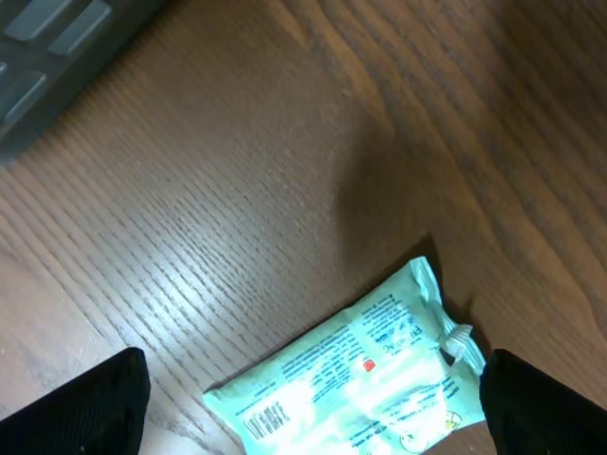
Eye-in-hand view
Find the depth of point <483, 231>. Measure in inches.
8.0 inches
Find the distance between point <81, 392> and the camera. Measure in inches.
2.9 inches
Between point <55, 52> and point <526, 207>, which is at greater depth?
Point <526, 207>
